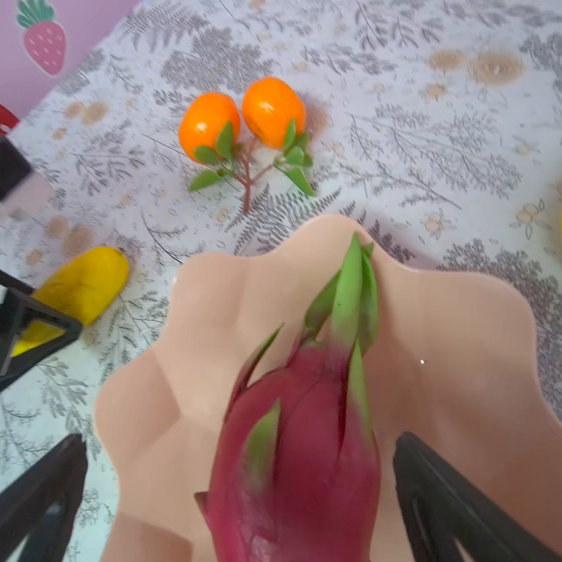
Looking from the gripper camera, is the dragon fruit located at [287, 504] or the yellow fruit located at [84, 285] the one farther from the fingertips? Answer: the yellow fruit
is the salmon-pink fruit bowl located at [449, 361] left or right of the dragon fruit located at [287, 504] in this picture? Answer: right
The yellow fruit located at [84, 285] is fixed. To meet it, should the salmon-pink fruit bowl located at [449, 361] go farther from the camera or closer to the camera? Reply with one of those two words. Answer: farther
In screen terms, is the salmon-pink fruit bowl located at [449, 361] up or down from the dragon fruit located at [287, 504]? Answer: up
